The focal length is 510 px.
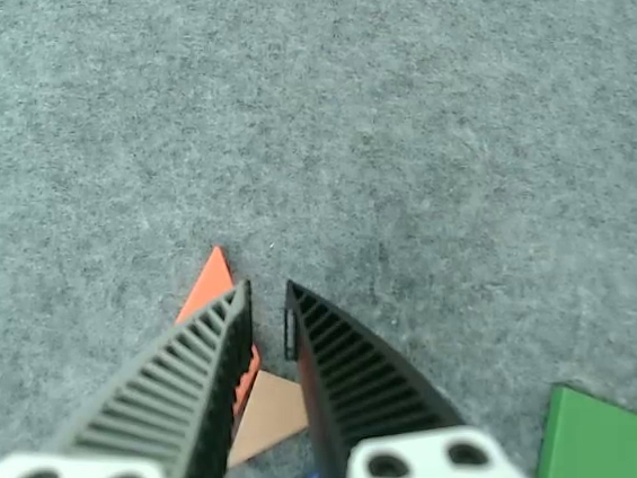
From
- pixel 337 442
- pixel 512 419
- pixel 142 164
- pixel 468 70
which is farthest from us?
pixel 468 70

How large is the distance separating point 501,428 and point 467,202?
93mm

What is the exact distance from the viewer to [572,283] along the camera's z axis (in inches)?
8.50

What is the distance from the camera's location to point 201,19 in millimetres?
247

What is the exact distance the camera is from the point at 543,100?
251 millimetres

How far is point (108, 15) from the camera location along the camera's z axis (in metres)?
0.242

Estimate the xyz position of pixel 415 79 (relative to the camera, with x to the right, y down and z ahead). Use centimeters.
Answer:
(4.7, -7.8, 24.8)

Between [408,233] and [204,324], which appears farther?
[408,233]

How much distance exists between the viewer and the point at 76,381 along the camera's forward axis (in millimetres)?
181

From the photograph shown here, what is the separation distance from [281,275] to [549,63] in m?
0.178

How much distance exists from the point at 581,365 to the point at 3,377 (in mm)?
215

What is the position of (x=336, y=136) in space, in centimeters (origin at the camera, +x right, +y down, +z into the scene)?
(0.8, -4.7, 23.1)

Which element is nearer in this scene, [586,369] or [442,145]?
[586,369]

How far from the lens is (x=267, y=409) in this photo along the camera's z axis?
0.176m

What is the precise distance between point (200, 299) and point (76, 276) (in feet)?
0.166

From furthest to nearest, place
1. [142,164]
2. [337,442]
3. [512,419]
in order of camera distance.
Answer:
[142,164] > [512,419] > [337,442]

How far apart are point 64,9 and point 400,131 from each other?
0.171 m

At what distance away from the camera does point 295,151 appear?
226 millimetres

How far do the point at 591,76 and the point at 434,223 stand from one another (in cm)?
12.4

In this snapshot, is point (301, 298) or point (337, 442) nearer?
point (337, 442)

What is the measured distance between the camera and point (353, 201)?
22.0 cm

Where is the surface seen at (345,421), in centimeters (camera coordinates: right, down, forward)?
(0.4, 3.0, 8.5)

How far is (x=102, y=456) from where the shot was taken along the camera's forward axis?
0.076 meters
